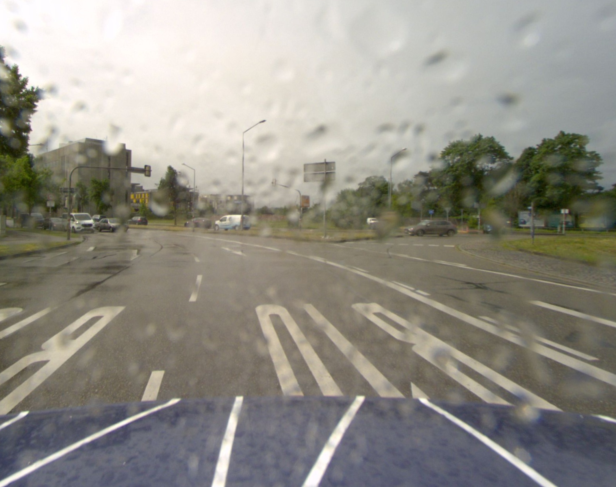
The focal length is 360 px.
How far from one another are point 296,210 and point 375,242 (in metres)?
30.3

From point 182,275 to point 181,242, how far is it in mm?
14016

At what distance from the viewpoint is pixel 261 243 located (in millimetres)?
21900

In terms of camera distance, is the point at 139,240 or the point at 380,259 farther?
the point at 139,240

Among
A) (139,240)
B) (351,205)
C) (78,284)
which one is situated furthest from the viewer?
(351,205)

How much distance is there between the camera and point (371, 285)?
9.04 meters

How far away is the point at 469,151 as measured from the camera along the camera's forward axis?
3187 inches

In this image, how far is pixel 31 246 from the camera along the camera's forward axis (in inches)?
672

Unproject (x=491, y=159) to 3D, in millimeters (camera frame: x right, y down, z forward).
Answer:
(36606, -17664, 82422)

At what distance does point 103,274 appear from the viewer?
9565 mm

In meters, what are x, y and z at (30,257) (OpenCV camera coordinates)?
(-11.99, 0.65, 13.47)

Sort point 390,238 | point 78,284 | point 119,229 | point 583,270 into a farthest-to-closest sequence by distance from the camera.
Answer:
point 119,229 > point 390,238 > point 583,270 > point 78,284

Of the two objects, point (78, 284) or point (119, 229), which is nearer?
point (78, 284)

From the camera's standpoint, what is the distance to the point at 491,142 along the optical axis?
81310mm

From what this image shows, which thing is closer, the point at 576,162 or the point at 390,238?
the point at 390,238

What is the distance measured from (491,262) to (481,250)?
4789mm

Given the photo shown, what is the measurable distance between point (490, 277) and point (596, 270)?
3.72 m

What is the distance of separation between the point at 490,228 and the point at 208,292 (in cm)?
4535

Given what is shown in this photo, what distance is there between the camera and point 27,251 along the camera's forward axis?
13930 millimetres

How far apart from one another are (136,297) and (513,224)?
70.8 m

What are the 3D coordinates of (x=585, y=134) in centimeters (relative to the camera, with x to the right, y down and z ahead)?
(4088, -1686, 6303)

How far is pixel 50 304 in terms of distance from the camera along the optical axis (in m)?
6.08

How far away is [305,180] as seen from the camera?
76.1ft
